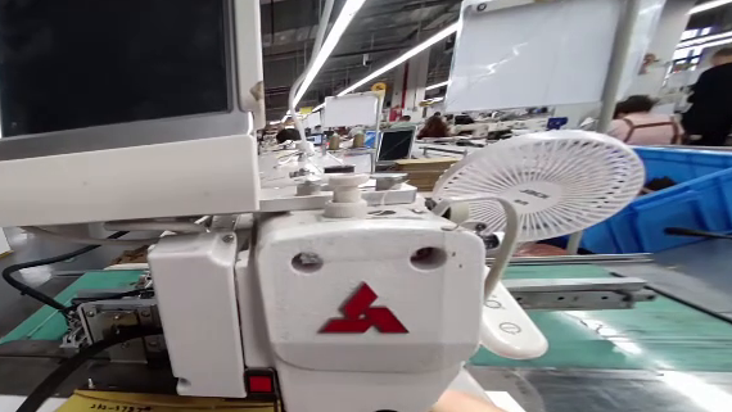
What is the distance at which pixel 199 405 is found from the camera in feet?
1.071

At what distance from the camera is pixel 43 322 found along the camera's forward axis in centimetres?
45.0

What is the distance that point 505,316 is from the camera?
10.94 inches

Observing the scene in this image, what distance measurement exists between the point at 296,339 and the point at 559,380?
377 mm

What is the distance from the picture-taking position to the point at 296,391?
221mm

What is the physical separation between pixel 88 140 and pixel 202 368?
0.182 metres

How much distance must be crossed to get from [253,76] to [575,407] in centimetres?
45.4

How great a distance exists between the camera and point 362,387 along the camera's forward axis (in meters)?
0.226

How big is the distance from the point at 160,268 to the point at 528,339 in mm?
203

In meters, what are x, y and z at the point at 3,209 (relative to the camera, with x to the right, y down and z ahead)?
(-0.184, -0.006, 0.171)

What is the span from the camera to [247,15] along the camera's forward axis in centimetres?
20.8

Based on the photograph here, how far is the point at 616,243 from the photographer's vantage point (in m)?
1.469

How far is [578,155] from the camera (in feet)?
1.811

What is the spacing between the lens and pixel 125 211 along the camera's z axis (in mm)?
185

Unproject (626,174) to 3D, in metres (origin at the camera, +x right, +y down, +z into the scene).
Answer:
(0.227, -0.029, 0.576)

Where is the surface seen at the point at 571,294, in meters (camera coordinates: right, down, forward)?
(0.220, 0.146, 0.622)
